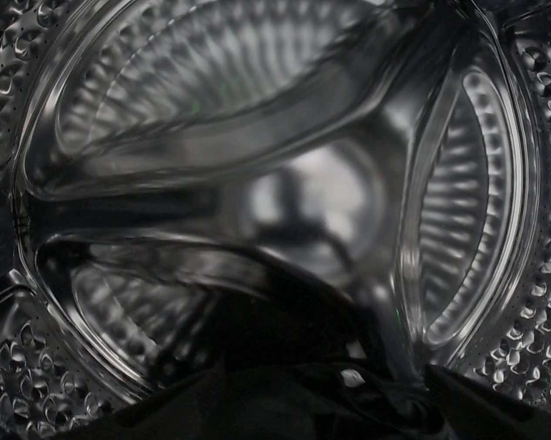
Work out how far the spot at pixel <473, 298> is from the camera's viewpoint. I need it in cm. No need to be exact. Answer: 17 cm
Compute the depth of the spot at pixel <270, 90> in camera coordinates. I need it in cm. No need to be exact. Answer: 12 cm
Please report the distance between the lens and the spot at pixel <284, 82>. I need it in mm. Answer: 121 mm
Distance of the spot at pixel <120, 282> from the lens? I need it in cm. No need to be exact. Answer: 16 cm
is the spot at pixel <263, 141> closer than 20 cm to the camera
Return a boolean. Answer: True
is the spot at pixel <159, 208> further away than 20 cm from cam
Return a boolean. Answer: False
